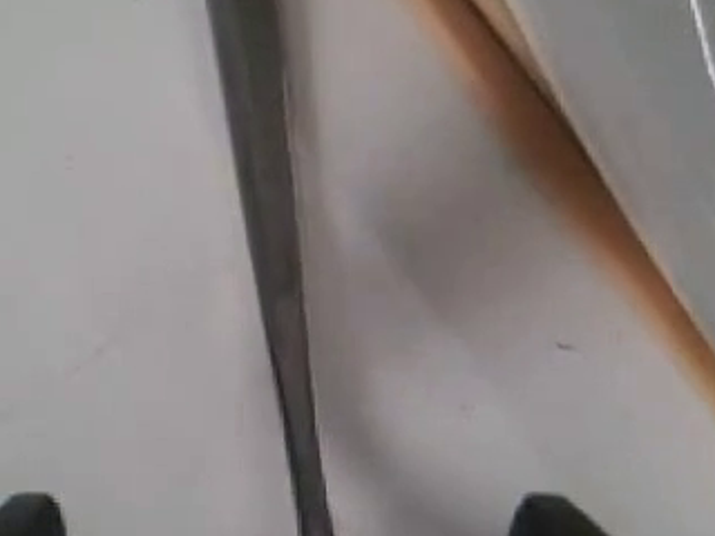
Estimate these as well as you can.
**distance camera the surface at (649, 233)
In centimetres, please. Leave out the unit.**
14.2

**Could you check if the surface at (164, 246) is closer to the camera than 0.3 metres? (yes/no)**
Yes.

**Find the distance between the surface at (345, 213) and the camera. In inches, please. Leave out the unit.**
6.0

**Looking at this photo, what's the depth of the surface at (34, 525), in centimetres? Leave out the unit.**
10.3

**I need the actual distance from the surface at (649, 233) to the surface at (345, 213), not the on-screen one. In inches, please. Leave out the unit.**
1.6

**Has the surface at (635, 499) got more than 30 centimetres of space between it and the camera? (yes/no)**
No.

